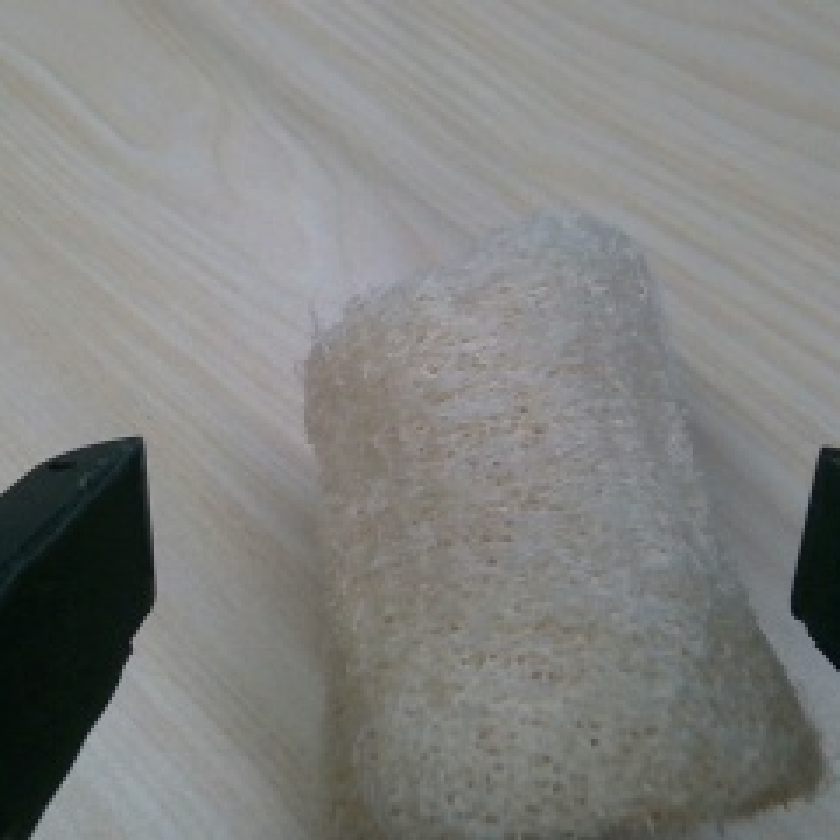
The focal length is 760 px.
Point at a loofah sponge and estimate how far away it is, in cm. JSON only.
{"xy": [565, 705], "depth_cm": 8.0}
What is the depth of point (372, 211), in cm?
18.1
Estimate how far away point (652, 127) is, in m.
0.19
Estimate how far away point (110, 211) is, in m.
0.18
